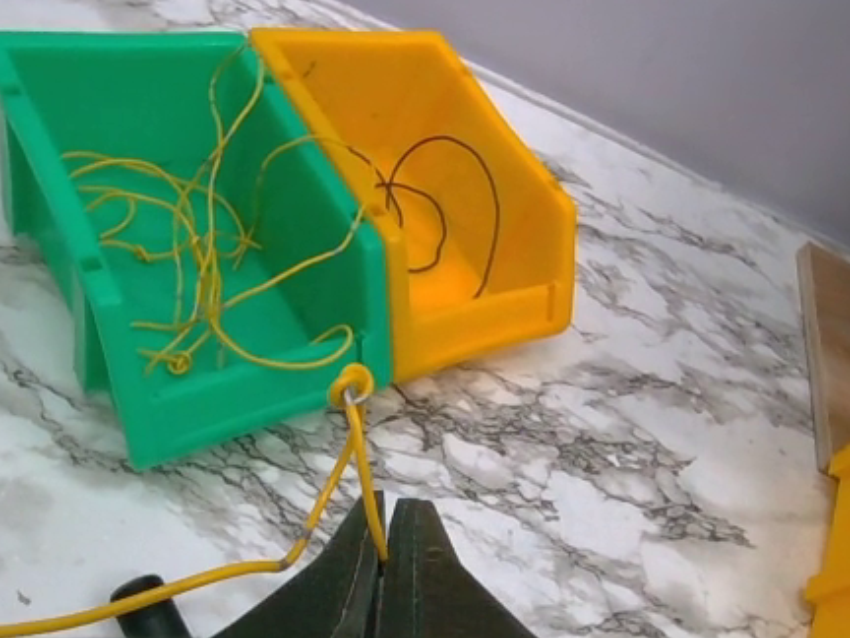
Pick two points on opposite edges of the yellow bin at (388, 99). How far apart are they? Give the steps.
Real size ≈ 18.1 cm
Edges: (373, 32), (507, 345)
Size in the image = √((507 − 373)² + (345 − 32)²) = 340 px
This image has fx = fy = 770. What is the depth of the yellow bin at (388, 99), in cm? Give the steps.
Distance from the camera = focal length × real size / size in the image = 770 × 18.1 / 340 = 41.0 cm
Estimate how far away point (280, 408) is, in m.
0.320
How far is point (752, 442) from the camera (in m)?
0.470
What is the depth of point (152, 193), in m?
0.383
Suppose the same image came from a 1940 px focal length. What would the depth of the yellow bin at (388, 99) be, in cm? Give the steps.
Distance from the camera = focal length × real size / size in the image = 1940 × 18.1 / 340 = 103.3 cm
